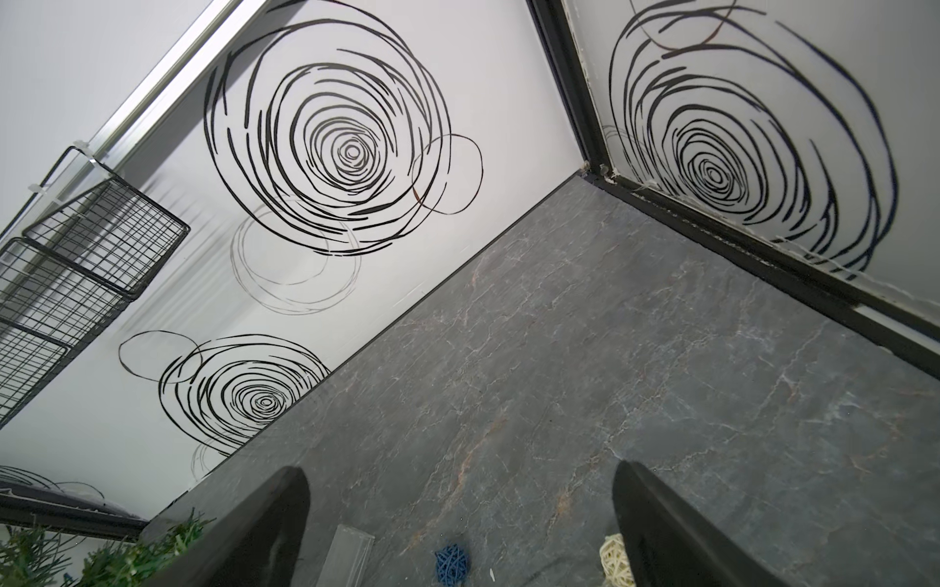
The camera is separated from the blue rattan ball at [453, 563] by 28.8 cm.
